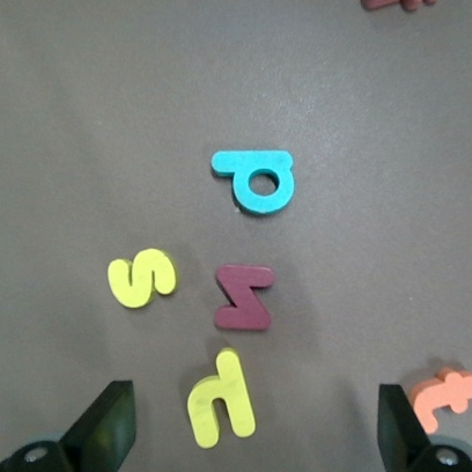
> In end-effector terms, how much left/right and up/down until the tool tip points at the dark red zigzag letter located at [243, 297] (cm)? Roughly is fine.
1 to the left, 3 up
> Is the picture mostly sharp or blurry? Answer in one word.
Sharp
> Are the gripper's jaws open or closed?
The gripper's jaws are open, with a wide gap between them.
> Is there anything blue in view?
Yes, a blue letter.
